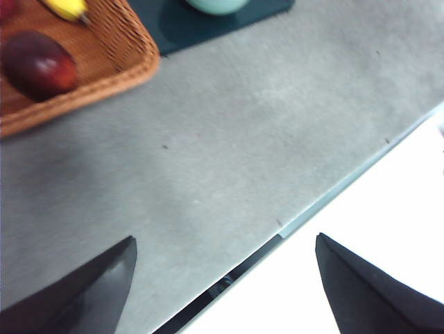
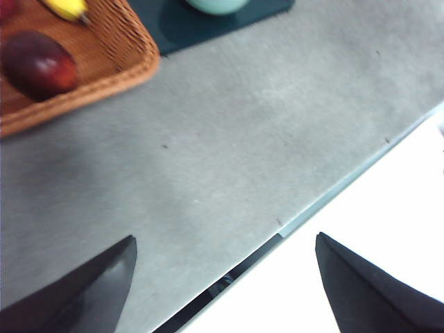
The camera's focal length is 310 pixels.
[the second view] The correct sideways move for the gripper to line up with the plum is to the left.
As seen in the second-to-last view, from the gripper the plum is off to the left.
